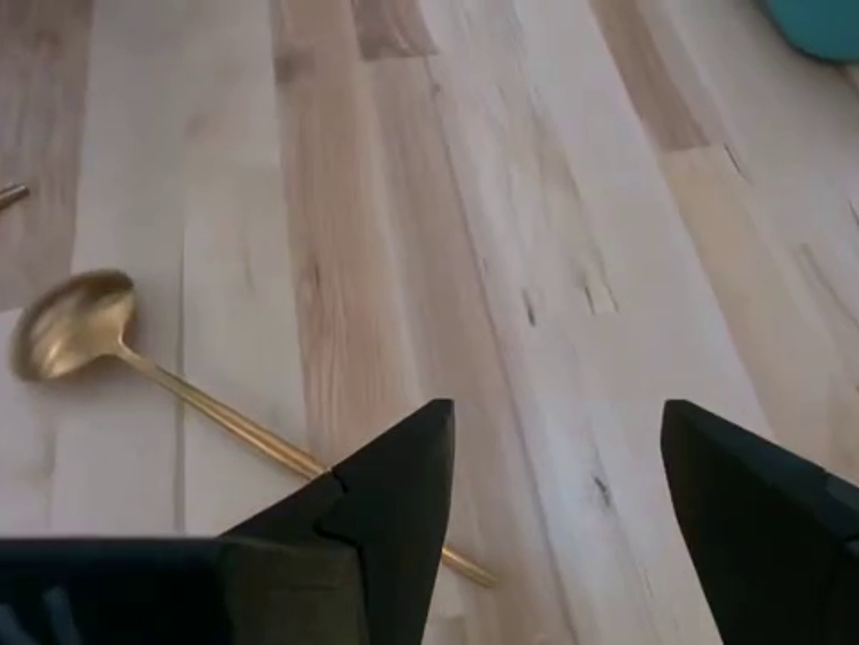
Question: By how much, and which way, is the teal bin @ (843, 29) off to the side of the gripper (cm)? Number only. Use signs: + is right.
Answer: 16.2

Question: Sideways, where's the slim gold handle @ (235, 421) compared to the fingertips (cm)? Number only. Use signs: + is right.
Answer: -11.2

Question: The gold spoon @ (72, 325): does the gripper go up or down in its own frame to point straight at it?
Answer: down

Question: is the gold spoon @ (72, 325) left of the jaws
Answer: Yes.

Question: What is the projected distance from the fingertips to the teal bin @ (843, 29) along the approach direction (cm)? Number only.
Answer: 23.7

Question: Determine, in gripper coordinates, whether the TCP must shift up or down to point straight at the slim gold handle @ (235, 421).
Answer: down

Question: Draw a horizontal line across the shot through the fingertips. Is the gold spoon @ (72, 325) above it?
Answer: Yes.

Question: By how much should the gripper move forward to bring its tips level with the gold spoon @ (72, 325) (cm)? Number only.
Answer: 10.3

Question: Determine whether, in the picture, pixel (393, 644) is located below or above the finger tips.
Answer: Below.

